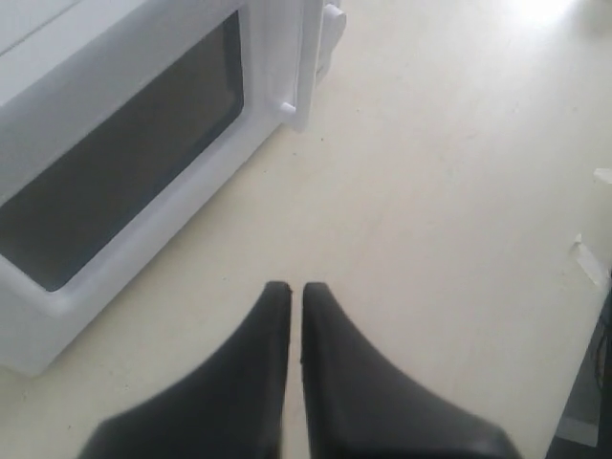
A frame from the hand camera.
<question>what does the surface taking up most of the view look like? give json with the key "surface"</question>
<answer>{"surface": "plain, smooth, pale beige"}</answer>
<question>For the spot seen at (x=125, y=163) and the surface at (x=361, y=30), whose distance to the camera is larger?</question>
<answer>the surface at (x=361, y=30)</answer>
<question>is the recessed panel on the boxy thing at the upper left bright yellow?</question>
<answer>no, it's dark grey</answer>
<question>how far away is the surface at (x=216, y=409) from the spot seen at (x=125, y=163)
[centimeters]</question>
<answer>approximately 29.8 centimeters</answer>
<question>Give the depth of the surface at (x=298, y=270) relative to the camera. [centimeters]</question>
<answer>approximately 45.7 centimeters</answer>
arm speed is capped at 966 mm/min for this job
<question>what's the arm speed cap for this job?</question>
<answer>the arm speed is capped at 966 mm/min.</answer>
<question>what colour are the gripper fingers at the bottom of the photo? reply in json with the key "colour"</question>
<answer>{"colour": "black"}</answer>
